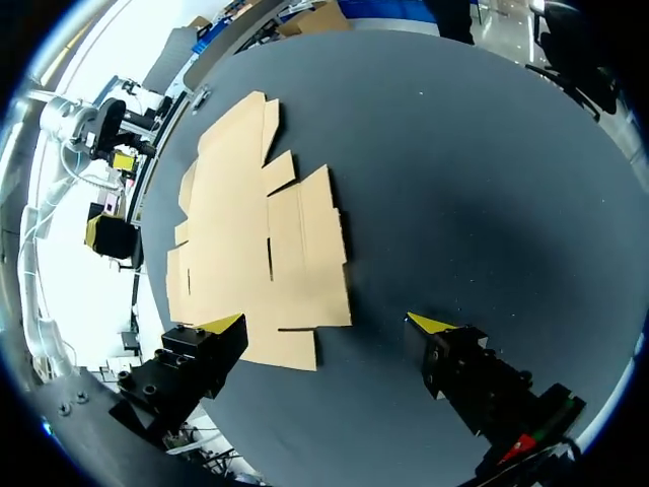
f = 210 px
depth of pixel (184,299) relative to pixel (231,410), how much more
approximately 3.2 inches

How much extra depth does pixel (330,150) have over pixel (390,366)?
approximately 2.2 inches

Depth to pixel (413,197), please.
approximately 6.0 inches

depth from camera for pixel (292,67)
approximately 10.4 inches

